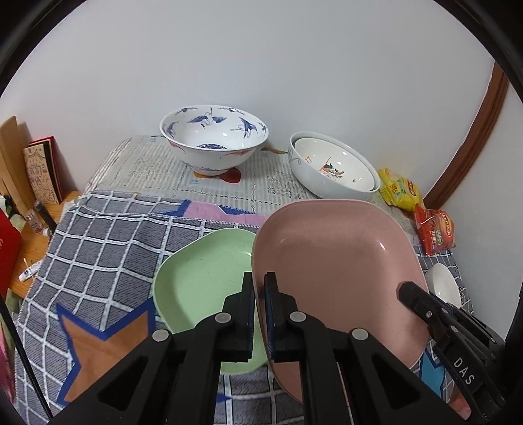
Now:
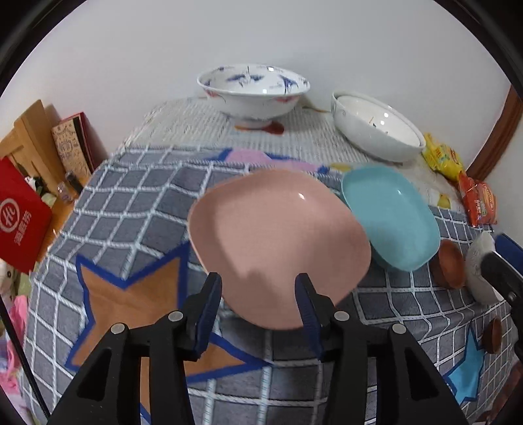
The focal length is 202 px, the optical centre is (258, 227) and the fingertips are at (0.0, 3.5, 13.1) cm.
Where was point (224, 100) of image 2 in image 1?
[183, 151]
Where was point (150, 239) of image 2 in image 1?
[121, 295]
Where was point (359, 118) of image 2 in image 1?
[313, 166]
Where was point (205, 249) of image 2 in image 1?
[169, 308]
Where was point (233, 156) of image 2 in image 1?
[191, 210]
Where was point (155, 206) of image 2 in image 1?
[122, 263]
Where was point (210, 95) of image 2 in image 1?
[171, 144]
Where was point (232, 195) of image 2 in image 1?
[190, 256]
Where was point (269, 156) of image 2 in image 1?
[224, 211]
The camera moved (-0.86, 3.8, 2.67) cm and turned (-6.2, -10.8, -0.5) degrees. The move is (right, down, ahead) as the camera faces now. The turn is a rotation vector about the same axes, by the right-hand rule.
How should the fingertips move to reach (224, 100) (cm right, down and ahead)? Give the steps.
Same point in image 1: (183, 151)
Lens distortion: too large to triangulate
Depth by eye ≈ 23.4 cm
Right of the camera ≈ -4.7 cm
Down from the camera ≈ -17.4 cm
From the fingertips = (right, down, depth) - fingertips = (-4.7, -17.4, 23.4) - (0.0, 3.5, 13.1) = (-4.7, -20.9, 10.3) cm
Between the fingers? no
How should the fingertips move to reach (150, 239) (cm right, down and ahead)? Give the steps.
Same point in image 1: (121, 295)
Lens distortion: too large to triangulate
Depth by eye ≈ 16.5 cm
Right of the camera ≈ -9.8 cm
Down from the camera ≈ 1.1 cm
From the fingertips = (right, down, depth) - fingertips = (-9.8, 1.1, 16.5) - (0.0, 3.5, 13.1) = (-9.8, -2.4, 3.4) cm
Between the fingers? no
